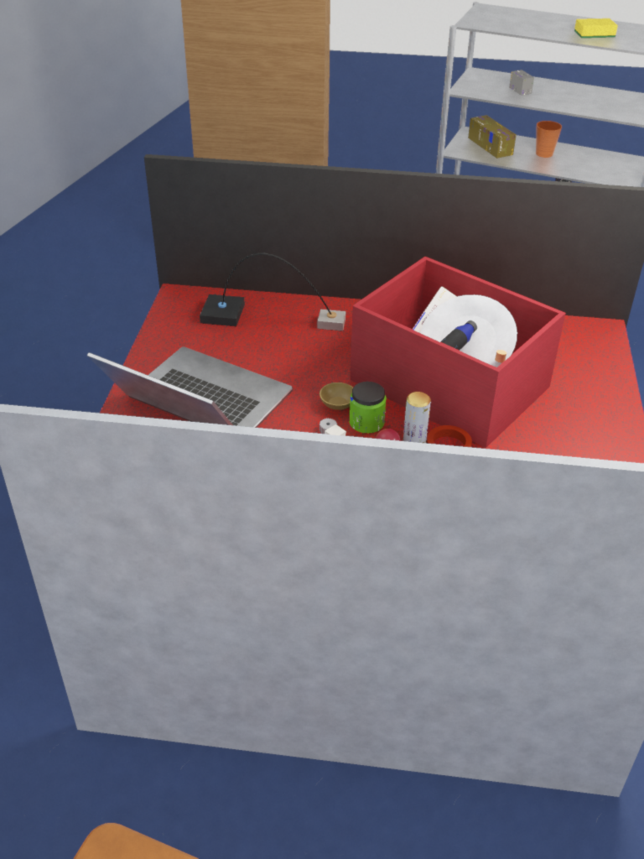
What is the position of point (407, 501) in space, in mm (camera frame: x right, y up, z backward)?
(153, -128, -1659)

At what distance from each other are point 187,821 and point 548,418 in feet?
4.152

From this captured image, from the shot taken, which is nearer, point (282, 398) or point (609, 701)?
point (609, 701)

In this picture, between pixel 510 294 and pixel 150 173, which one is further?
pixel 150 173

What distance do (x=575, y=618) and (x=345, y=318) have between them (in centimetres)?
107.3

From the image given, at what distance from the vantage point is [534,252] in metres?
2.460

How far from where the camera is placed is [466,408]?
212.6 centimetres

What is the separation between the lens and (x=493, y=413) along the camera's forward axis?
6.866ft

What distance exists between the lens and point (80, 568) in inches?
74.86

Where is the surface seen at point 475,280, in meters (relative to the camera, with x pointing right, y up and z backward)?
(0.379, 0.367, -2.294)

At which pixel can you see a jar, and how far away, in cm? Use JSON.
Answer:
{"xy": [367, 407], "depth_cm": 212.9}

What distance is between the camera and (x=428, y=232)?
8.082ft

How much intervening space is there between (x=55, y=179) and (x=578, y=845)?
12.094 feet

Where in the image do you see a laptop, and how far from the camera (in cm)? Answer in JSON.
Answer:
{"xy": [205, 379], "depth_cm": 231.5}

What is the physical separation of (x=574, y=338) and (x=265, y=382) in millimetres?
846

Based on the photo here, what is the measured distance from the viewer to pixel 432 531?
1.700m

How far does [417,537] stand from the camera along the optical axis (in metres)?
1.715

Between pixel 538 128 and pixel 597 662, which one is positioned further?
pixel 538 128

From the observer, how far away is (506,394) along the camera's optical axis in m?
2.103
